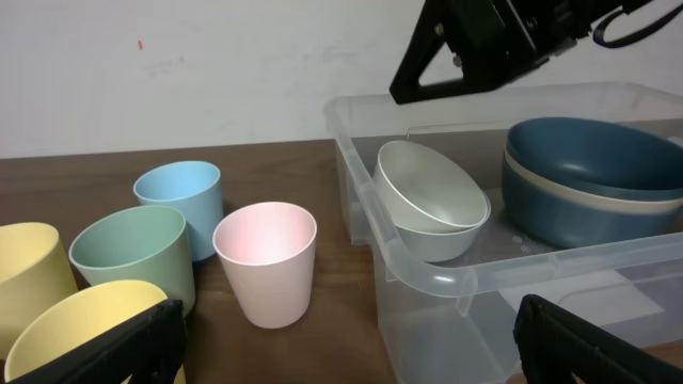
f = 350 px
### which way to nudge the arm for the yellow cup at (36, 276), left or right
left

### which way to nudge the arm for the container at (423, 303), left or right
right

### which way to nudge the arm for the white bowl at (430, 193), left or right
right

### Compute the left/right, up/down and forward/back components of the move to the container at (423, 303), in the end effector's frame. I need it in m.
right 0.038 meters, down 0.047 meters, forward 0.053 meters

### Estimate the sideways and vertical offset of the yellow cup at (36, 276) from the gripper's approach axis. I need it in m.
left 0.210 meters, down 0.083 meters

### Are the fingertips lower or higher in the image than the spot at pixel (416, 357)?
higher

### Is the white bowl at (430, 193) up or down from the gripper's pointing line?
down

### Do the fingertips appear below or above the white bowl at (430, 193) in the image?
below

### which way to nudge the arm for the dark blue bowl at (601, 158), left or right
right

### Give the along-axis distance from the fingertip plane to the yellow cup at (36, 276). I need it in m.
0.114 meters

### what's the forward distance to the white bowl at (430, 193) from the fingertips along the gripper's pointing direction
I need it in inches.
10.5 inches

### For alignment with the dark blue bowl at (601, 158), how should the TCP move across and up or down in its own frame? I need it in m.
right 0.287 meters, down 0.061 meters

